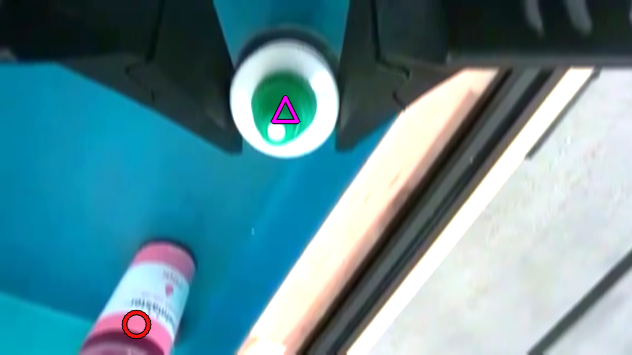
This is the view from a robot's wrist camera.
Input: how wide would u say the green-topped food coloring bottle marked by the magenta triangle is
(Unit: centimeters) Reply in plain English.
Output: A grasp on the green-topped food coloring bottle marked by the magenta triangle requires a jaw opening of about 2.6 cm.
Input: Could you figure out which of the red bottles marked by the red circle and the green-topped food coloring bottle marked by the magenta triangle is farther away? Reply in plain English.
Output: Depth comparison of the red bottles marked by the red circle and the green-topped food coloring bottle marked by the magenta triangle: the farther is the red bottles.
